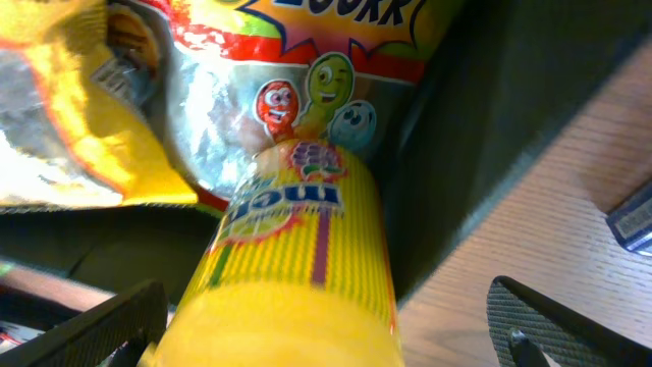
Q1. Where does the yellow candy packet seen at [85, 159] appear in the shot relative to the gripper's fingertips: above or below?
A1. Above.

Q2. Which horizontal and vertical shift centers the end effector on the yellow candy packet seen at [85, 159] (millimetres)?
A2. Left 73 mm and up 36 mm.

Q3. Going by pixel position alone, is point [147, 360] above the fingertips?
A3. No.

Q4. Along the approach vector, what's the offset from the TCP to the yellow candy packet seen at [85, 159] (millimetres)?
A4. 22 mm.

